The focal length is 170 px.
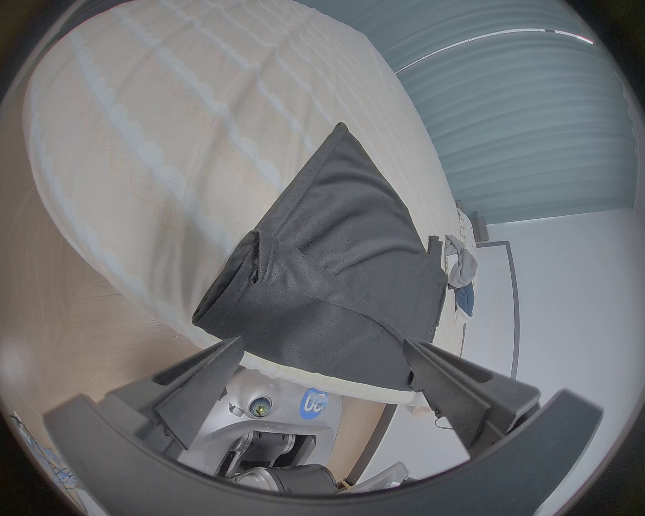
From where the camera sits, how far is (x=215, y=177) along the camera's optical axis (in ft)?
0.385

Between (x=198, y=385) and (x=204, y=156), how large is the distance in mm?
150

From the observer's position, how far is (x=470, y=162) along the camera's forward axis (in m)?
1.169

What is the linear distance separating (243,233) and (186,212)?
46 millimetres

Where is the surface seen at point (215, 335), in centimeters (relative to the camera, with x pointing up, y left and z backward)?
(-5.7, 7.7, -10.9)

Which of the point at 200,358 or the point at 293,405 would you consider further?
the point at 293,405

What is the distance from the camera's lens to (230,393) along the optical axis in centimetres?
24.9

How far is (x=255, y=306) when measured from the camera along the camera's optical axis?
130 millimetres

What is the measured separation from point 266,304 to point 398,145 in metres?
0.491

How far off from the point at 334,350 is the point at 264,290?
0.108 metres

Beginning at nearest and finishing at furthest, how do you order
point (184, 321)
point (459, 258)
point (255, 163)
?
point (184, 321), point (255, 163), point (459, 258)

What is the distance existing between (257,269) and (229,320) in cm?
4.4

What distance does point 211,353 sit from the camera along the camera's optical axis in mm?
67

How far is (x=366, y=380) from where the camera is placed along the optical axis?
22.9 centimetres

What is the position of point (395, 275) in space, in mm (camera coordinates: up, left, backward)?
(-29, -121, -272)

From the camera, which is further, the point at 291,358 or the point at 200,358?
the point at 291,358

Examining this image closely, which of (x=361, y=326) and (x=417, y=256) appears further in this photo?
(x=417, y=256)

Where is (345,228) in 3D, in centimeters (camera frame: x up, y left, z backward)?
(3.4, -2.8, -20.2)

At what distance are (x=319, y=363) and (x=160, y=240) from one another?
18.2 centimetres

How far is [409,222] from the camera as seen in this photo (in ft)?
1.063

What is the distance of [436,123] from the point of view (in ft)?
3.446

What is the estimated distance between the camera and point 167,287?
96 millimetres

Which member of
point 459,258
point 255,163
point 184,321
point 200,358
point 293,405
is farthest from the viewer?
point 459,258
